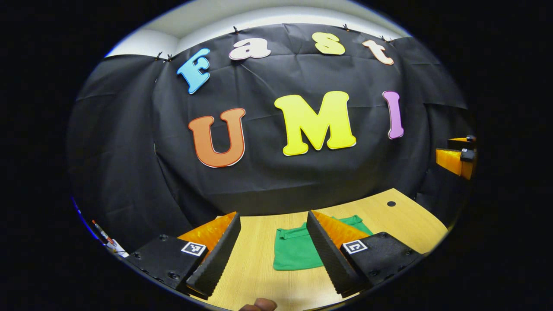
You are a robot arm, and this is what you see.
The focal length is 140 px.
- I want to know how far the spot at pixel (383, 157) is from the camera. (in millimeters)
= 520
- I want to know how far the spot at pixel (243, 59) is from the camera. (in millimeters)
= 493
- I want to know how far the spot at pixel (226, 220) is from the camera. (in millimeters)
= 117
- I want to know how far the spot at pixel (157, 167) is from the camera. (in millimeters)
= 552
